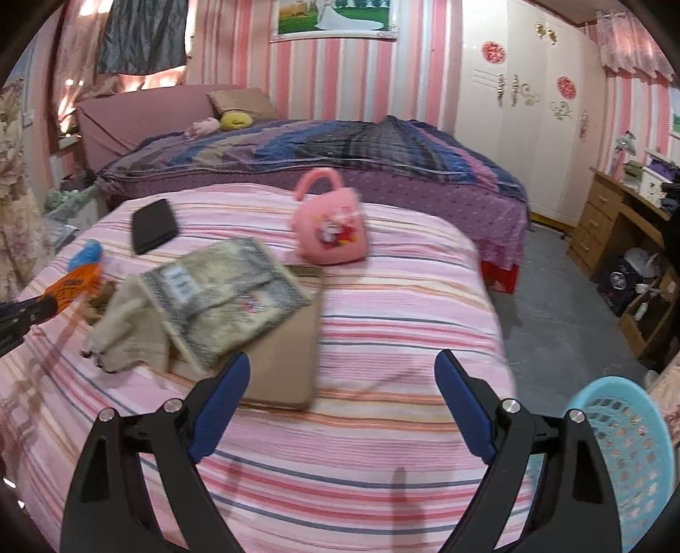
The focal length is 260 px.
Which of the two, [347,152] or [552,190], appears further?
[552,190]

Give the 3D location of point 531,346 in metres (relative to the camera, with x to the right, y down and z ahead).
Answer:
(0.748, 0.267, 0.806)

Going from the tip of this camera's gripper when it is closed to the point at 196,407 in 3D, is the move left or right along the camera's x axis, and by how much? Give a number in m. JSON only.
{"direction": "left", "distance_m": 0.049}

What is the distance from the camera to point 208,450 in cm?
6.4

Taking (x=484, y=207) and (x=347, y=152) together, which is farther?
(x=347, y=152)

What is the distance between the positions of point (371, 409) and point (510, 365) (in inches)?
33.50

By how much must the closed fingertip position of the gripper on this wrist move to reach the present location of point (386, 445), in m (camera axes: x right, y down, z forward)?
(0.027, 0.064, 0.005)

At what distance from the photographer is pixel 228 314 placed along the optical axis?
186mm

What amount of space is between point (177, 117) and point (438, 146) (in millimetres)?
1974

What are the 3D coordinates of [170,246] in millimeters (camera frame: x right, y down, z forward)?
(-240, -46, 311)

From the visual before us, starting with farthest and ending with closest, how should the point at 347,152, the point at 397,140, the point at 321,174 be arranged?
1. the point at 397,140
2. the point at 347,152
3. the point at 321,174

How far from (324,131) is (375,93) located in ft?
5.03

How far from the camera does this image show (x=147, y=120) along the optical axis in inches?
49.08

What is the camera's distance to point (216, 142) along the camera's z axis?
39.92 inches

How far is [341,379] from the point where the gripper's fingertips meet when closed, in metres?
0.06

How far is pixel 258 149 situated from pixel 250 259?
2.708 ft

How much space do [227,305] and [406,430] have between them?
15.7cm

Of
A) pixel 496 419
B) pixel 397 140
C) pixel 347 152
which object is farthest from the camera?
pixel 397 140

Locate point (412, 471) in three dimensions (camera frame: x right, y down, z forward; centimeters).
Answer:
(4.2, 11.3, 11.9)

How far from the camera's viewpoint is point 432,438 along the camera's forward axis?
13.6 cm

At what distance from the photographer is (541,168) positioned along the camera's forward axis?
164.8 centimetres

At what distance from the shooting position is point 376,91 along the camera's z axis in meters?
2.14

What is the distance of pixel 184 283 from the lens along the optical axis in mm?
183

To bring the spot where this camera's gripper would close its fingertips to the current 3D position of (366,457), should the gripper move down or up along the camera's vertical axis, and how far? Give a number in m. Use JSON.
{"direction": "down", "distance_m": 0.069}

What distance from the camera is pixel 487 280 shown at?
89.2 centimetres

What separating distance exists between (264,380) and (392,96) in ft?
9.19

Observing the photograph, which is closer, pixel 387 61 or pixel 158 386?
pixel 158 386
